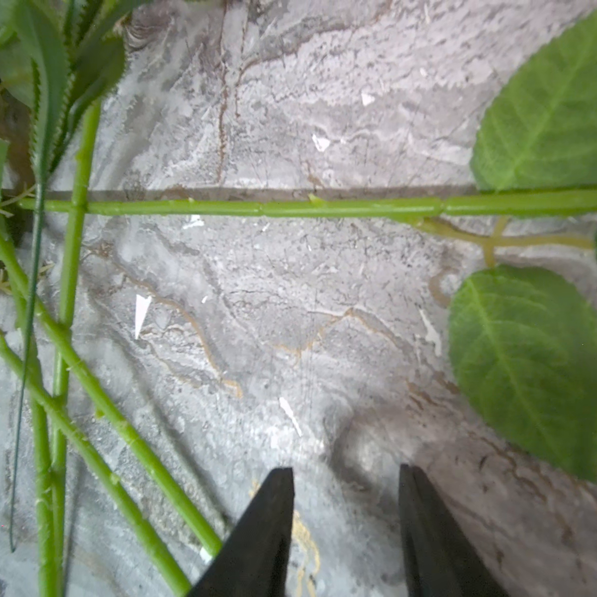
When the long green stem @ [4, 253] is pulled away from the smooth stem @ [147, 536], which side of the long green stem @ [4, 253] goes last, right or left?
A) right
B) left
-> A) right
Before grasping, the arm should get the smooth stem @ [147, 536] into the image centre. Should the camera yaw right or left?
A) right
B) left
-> B) left
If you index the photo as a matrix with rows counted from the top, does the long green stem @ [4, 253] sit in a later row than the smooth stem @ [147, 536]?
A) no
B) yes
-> A) no
